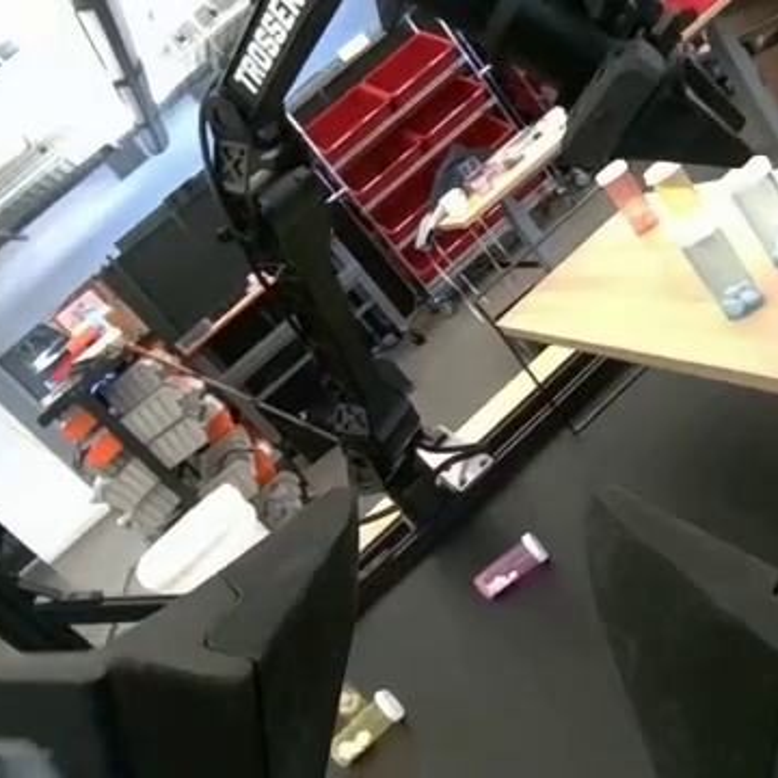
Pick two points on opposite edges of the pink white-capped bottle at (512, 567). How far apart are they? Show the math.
Real span ≈ 6.6 cm
Edge pixels: (483, 593), (540, 543)
Span in pixels = √((540 − 483)² + (593 − 543)²) = 76 px
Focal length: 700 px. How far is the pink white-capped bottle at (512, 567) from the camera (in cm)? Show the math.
Depth = focal length × real span ÷ span in pixels = 700 × 6.6 ÷ 76 = 60.8 cm
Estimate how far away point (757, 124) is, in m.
3.205
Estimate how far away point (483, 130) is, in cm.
426.2
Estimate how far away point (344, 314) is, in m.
0.634
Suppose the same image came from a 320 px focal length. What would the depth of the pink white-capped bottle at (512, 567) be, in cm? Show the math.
Depth = focal length × real span ÷ span in pixels = 320 × 6.6 ÷ 76 = 27.8 cm
